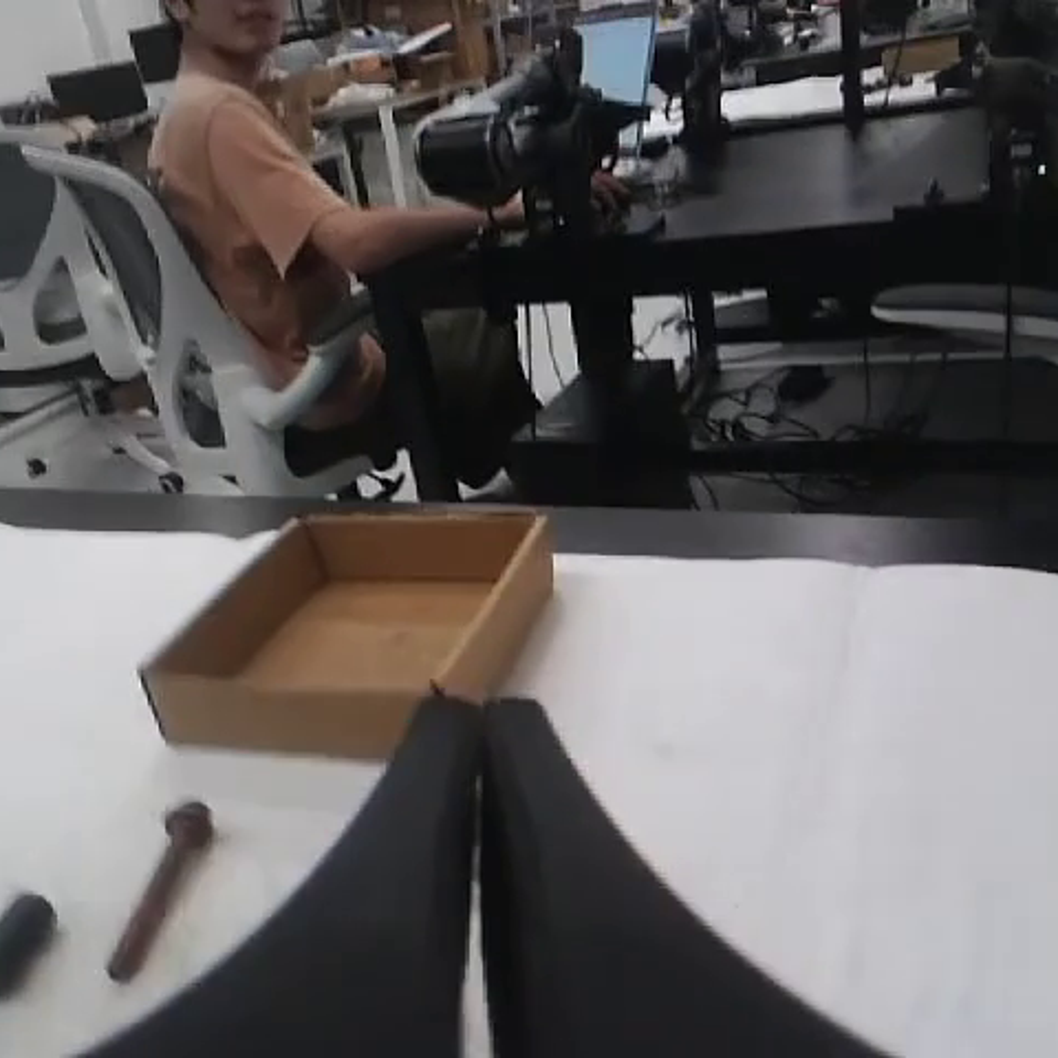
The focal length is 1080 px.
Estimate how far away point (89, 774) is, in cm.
50.1
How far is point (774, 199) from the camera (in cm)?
143.7
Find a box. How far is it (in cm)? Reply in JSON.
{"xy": [296, 719], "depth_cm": 47.3}
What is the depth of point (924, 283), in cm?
122.0
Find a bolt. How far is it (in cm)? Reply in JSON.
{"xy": [159, 887], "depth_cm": 41.1}
